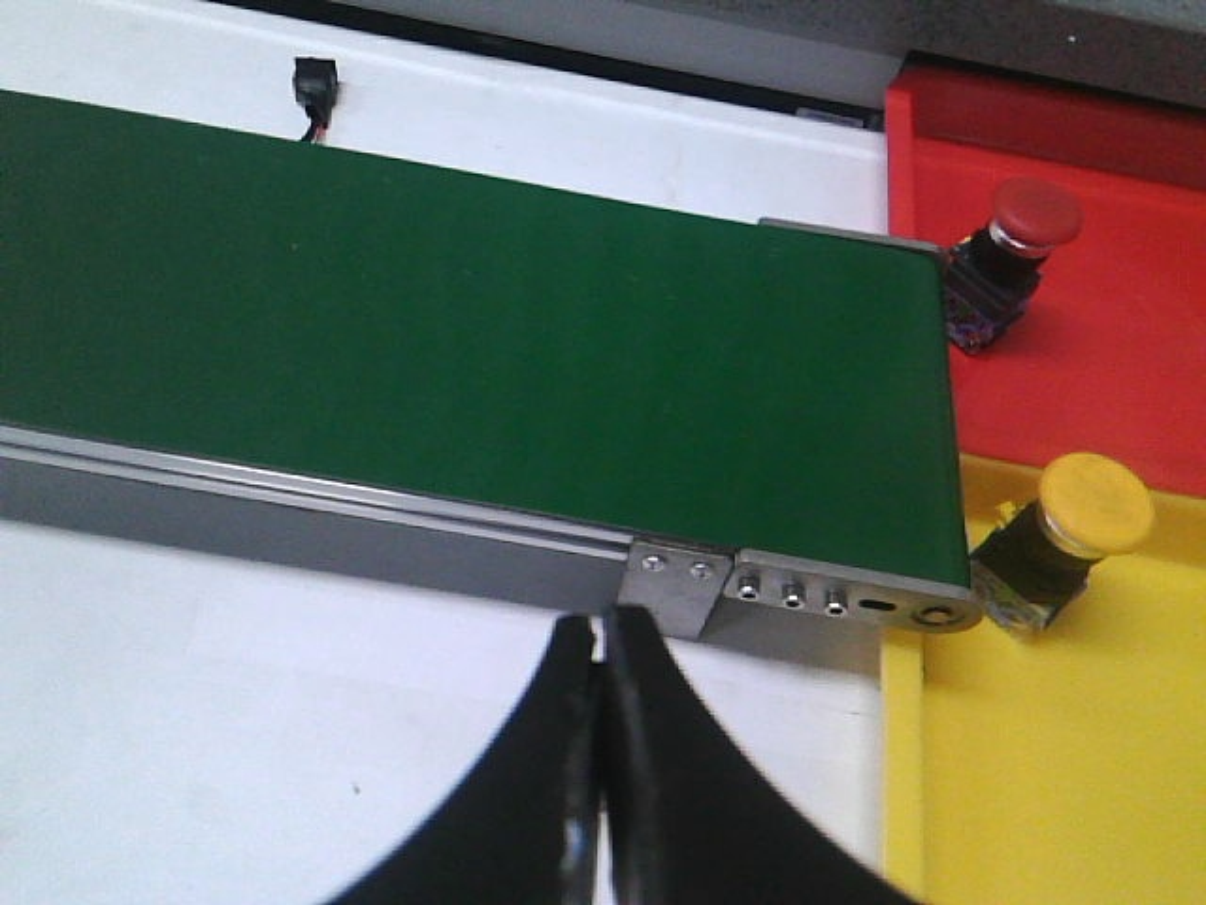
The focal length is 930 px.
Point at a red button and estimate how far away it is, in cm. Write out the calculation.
Location: (1037, 212)
Edges: (995, 212), (1080, 212)
Apparent size = 1080 − 995 = 85 px
Physical size ≈ 3.5 cm
Depth = focal length × physical size / apparent size = 930 × 3.5 / 85 = 38.3 cm
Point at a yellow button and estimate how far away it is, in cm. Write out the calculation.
Location: (1099, 510)
Edges: (1045, 514), (1148, 492)
Apparent size = √((1148 − 1045)² + (514 − 492)²) = 105 px
Physical size ≈ 3.7 cm
Depth = focal length × physical size / apparent size = 930 × 3.7 / 105 = 32.8 cm
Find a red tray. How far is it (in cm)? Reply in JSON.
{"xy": [1099, 372], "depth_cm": 44.1}
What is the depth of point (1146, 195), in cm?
51.7
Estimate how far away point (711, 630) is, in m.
0.352
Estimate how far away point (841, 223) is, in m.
0.484
